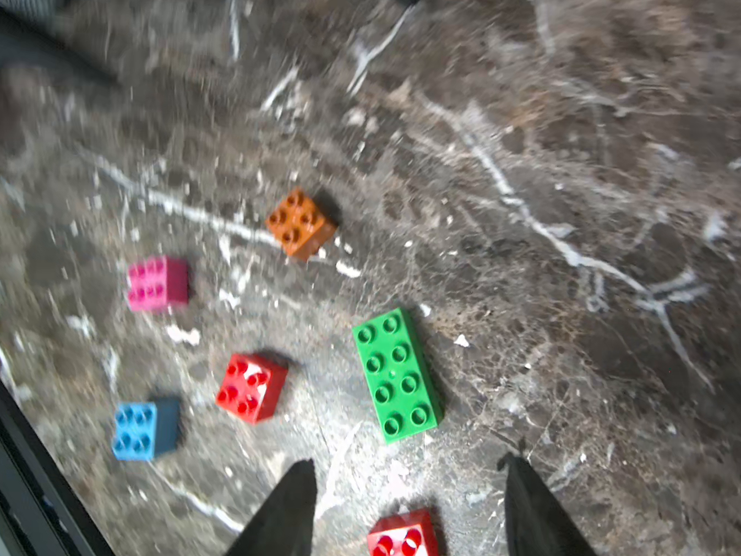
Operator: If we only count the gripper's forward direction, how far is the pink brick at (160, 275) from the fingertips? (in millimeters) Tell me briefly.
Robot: Close to 169 mm.
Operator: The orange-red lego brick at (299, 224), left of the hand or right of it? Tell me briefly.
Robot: Going by the photo, left.
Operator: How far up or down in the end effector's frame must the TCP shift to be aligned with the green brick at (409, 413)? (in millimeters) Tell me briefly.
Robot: Go 67 mm down.
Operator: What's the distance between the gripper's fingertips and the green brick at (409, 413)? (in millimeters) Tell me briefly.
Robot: Around 107 mm, I'd say.
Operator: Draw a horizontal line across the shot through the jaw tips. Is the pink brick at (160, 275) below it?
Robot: No.
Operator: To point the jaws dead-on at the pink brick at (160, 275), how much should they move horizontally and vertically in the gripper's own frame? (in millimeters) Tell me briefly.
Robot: The gripper should go 174 mm left and 35 mm down.
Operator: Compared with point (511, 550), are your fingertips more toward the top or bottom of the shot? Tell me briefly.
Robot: The fingertips are nearer the top of the shot than point (511, 550).
